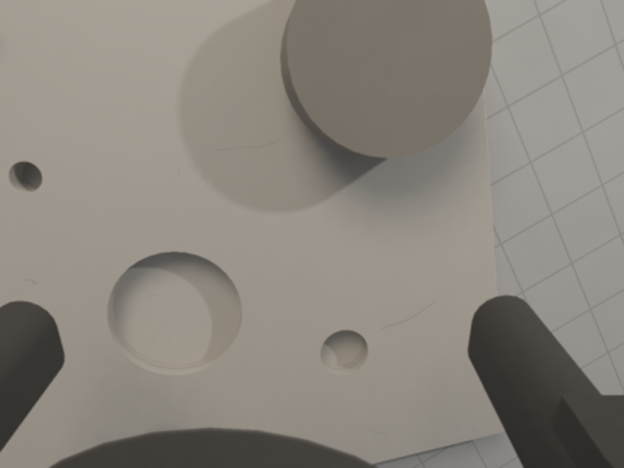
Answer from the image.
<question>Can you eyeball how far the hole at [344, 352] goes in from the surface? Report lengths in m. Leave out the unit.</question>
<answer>0.007</answer>
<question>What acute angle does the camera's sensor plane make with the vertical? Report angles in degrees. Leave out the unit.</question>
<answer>75</answer>
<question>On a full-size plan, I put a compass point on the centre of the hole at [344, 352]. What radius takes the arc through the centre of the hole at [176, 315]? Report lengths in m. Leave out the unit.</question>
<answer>0.057</answer>
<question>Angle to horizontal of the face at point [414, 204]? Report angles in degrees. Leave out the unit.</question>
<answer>0</answer>
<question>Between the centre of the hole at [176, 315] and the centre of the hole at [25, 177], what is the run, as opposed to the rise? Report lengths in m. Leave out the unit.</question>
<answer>0.059</answer>
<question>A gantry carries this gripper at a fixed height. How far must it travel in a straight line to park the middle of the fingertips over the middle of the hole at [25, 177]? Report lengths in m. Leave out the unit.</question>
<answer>0.072</answer>
